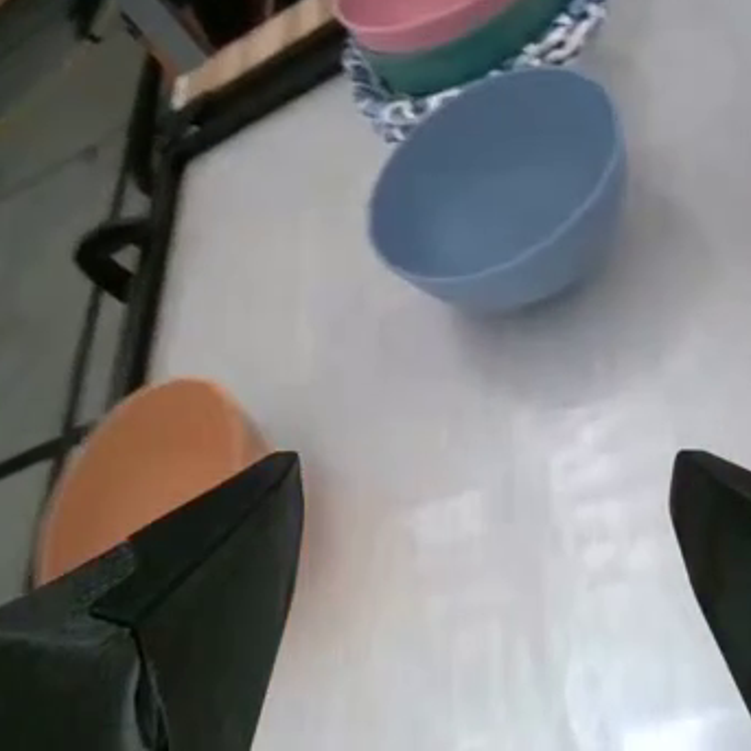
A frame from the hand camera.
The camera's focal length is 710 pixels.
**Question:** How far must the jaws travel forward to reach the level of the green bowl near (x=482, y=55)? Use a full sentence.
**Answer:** The approach-axis offset between the TCP and the green bowl near (x=482, y=55) is 0.368 m.

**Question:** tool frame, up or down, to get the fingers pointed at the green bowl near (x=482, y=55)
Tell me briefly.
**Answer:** It's up in the gripper's frame.

